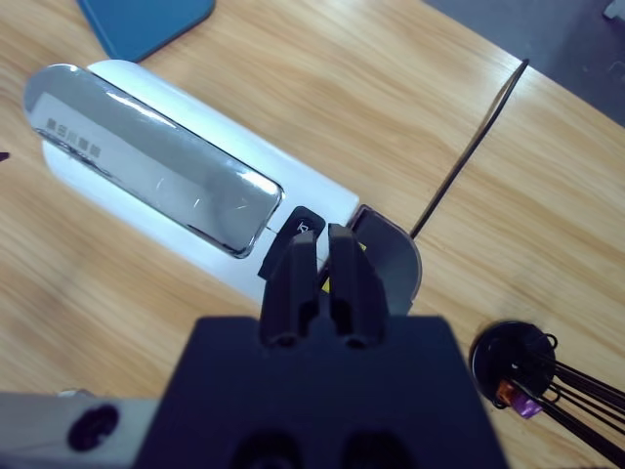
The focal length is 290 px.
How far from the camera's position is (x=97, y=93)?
0.167 meters

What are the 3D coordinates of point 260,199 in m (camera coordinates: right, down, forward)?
(-0.034, -0.027, 0.164)

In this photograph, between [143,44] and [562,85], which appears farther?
[562,85]

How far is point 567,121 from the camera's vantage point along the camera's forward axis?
0.383m

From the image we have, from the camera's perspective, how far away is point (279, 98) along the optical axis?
1.293 ft

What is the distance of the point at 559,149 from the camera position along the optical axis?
0.383m

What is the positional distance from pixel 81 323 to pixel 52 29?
1.406 feet

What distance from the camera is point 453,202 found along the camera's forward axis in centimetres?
38.5

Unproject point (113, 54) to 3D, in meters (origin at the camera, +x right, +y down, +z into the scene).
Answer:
(-0.284, -0.266, 0.389)

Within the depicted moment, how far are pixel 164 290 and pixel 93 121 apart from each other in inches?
10.65

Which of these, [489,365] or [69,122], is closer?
[69,122]

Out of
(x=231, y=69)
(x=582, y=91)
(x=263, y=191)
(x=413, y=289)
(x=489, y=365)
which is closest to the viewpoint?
(x=263, y=191)

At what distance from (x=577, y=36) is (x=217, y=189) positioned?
172.3 centimetres

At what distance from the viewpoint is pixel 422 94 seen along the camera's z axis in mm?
390

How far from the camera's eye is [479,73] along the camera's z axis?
0.388 metres

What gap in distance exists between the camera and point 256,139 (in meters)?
0.187

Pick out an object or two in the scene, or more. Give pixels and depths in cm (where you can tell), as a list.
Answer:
- grey round water tank lid [392, 258]
- white coffee machine [185, 191]: 16.5 cm

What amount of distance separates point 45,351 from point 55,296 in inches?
3.06
